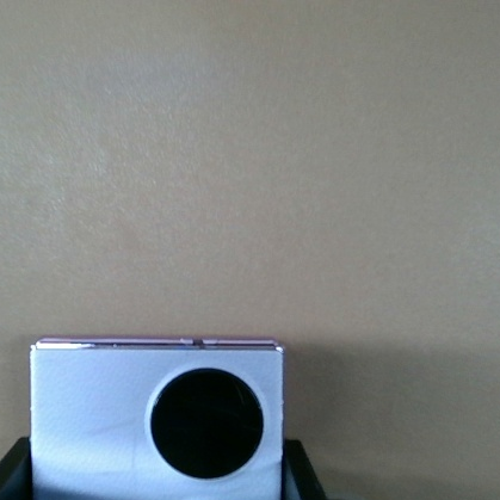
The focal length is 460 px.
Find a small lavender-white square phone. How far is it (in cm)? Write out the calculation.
Pixel: (158, 448)
Edge pixels: (32, 455), (281, 455)
Size in the image = 281 - 32 = 249 px
Physical size ≈ 7.2 cm
Distance = focal length × physical size / size in the image = 460 × 7.2 / 249 = 13.3 cm
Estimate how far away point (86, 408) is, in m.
0.133
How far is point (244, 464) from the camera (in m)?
0.132
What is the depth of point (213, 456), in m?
0.131
